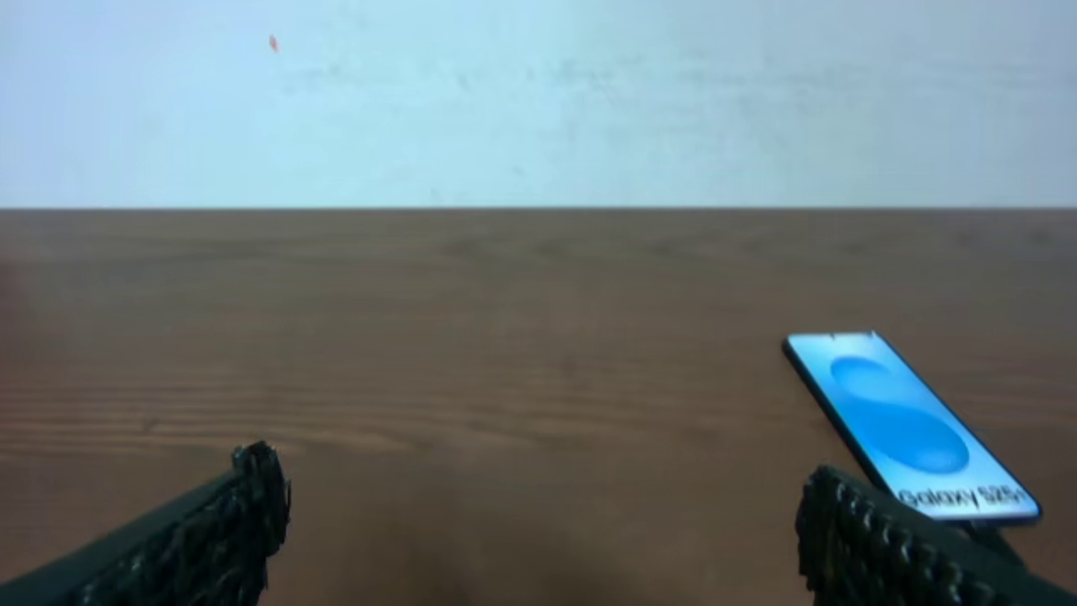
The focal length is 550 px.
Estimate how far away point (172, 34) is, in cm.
51.1
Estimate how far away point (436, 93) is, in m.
0.55
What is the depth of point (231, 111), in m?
0.55
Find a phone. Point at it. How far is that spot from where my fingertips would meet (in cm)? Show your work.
Where the fingertips would meet: pixel (536, 496), depth ≈ 9.5 cm
Phone: pixel (926, 460), depth ≈ 30.2 cm
Ahead = object depth - fingertip depth = 30.2 - 9.5 = 20.7 cm
Right of the fingertips ≈ 21.5 cm
Down from the fingertips ≈ 5.4 cm
Distance = sqrt(ahead^2 + right^2 + down^2) = sqrt(20.7^2 + 21.5^2 + 5.4^2) = 30.3 cm
